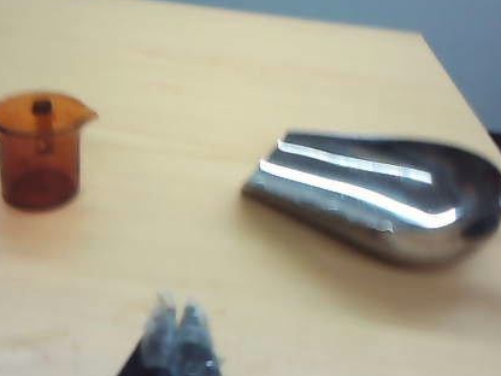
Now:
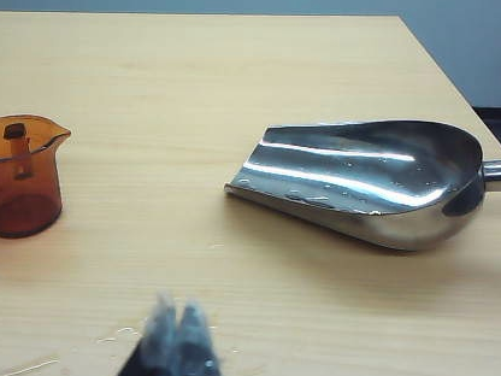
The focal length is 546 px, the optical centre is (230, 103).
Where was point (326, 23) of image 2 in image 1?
[349, 33]
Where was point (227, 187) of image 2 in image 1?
[242, 186]
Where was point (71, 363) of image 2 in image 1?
[80, 341]
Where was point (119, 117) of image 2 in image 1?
[139, 103]
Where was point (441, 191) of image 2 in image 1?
[457, 215]
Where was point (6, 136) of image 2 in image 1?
[34, 112]
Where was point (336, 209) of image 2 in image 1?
[350, 221]
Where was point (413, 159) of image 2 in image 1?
[431, 181]
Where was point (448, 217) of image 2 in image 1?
[462, 241]
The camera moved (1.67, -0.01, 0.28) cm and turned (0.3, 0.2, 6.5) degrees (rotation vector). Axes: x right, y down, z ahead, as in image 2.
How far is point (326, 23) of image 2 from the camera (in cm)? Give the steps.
In image 1: (349, 33)
Lens distortion: small
Without the rotation = (349, 33) rotated by (-0.3, -0.2, -6.5) degrees = (338, 23)
Disparity in x = 338 - 326 = 12 px
Pixels from centre = 338 - 230 = 108 px
Depth = (focal length * move right - pixels from centre * move ahead) / disparity = (546 * 1.67 - 108 * 0.28) / 12 = (911.82 - 30.24) / 12 = 881.58 / 12 = 73.5 cm
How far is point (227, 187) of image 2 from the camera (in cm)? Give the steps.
In image 1: (242, 186)
Lens distortion: small
Without the rotation = (242, 186) rotated by (-0.3, -0.2, -6.5) degrees = (250, 187)
Disparity in x = 250 - 227 = 23 px
Pixels from centre = 250 - 230 = 20 px
Depth = (focal length * move right - pixels from centre * move ahead) / disparity = (546 * 1.67 - 20 * 0.28) / 23 = (911.82 - 5.6) / 23 = 906.22 / 23 = 39.4 cm
